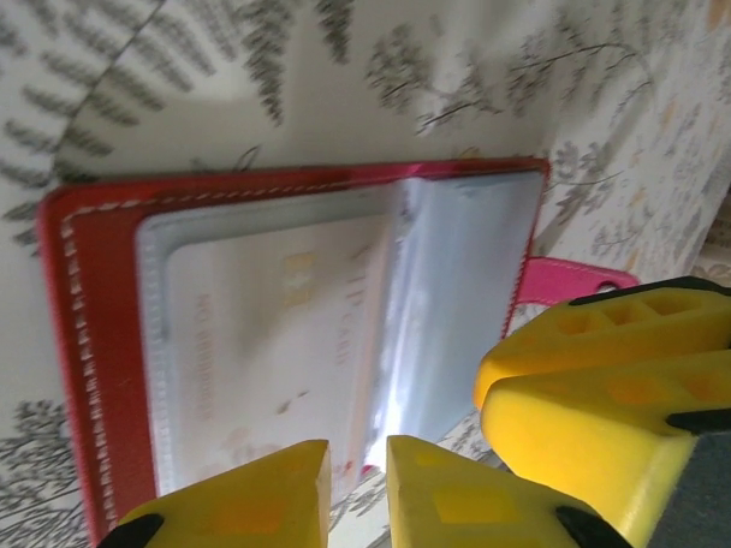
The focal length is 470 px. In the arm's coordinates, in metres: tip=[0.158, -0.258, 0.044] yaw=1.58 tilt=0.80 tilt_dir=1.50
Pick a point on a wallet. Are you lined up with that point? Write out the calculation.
Wallet: at (243, 315)
Going straight down, the gripper lands at: (287, 405)
Error right in the image ≈ -0.008 m
Error up in the image ≈ 0.028 m
Image right, in the arm's axes = (cos(yaw), sin(yaw)) = (cos(1.58), sin(1.58)) = (-0.009, 1.000)
Image up, in the arm's axes = (-sin(yaw), cos(yaw)) = (-1.000, -0.009)
Move = error right * image right + error up * image up = -0.008 * (-0.009, 1.000) + 0.028 * (-1.000, -0.009) = (-0.028, -0.008) m
Goal = tip + move = (0.158, -0.258) + (-0.028, -0.008) = (0.130, -0.266) m
Length of the move = sqrt((-0.028)^2 + (-0.008)^2) = 0.029 m
Lined up (within 0.02 m)? 0.029 >= 0.02, so no
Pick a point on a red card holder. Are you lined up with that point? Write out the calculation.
Red card holder: at (88, 221)
Going straight down, the gripper lands at: (287, 405)
Error right in the image ≈ -0.029 m
Error up in the image ≈ 0.052 m
Image right, in the arm's axes = (cos(yaw), sin(yaw)) = (cos(1.58), sin(1.58)) = (-0.009, 1.000)
Image up, in the arm's axes = (-sin(yaw), cos(yaw)) = (-1.000, -0.009)
Move = error right * image right + error up * image up = -0.029 * (-0.009, 1.000) + 0.052 * (-1.000, -0.009) = (-0.052, -0.029) m
Goal = tip + move = (0.158, -0.258) + (-0.052, -0.029) = (0.106, -0.287) m
Length of the move = sqrt((-0.052)^2 + (-0.029)^2) = 0.060 m
Lined up (within 0.02 m)? 0.060 >= 0.02, so no
